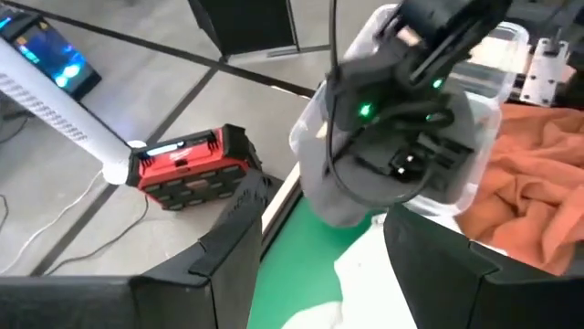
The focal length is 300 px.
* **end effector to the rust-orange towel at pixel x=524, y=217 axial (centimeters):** 25.9
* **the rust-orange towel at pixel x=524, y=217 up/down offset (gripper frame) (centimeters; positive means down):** 14.7
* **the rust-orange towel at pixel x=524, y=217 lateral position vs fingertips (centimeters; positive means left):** -30.5
